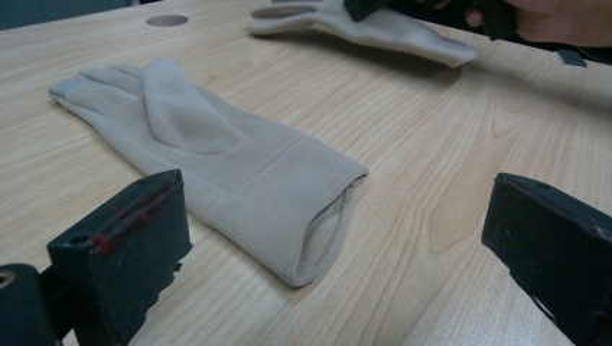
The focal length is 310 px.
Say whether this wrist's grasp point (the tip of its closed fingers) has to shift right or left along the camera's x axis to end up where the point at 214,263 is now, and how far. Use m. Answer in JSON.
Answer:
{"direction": "left", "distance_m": 0.051}

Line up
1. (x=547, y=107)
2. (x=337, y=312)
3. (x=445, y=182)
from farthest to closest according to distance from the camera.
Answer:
(x=547, y=107) → (x=445, y=182) → (x=337, y=312)

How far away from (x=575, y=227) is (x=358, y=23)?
29.6cm

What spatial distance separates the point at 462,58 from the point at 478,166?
128mm

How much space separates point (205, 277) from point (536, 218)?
0.120m

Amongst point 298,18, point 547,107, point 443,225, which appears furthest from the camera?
point 298,18

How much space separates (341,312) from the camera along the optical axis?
0.126m

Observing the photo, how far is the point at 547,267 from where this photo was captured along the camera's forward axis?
2.72 inches

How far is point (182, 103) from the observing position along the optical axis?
0.692 ft

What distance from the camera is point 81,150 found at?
194 mm

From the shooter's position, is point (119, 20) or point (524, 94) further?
point (119, 20)

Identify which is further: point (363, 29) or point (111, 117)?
point (363, 29)

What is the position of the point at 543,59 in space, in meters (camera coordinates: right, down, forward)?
(0.270, -0.129, 0.353)

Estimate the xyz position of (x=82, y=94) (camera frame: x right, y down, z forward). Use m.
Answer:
(-0.166, -0.059, 0.231)

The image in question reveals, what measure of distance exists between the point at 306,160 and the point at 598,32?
0.254 metres

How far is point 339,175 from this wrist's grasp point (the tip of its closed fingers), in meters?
0.076

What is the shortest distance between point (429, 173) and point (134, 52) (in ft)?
0.981

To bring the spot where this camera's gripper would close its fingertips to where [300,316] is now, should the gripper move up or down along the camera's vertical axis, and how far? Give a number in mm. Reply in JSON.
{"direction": "down", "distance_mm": 49}

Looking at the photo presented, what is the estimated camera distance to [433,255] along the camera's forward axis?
0.148 metres

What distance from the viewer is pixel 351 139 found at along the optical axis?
218mm

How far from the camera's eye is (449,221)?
165 mm

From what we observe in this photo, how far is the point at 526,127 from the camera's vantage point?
0.241m

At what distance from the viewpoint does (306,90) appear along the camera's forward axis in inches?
10.55

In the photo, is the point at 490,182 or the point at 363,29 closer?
the point at 490,182

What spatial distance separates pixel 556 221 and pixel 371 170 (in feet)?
0.421

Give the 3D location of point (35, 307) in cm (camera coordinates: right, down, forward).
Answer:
(-4.2, 2.1, 4.9)

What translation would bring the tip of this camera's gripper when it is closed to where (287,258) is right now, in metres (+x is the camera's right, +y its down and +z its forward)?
(-0.018, 0.032, 0.030)
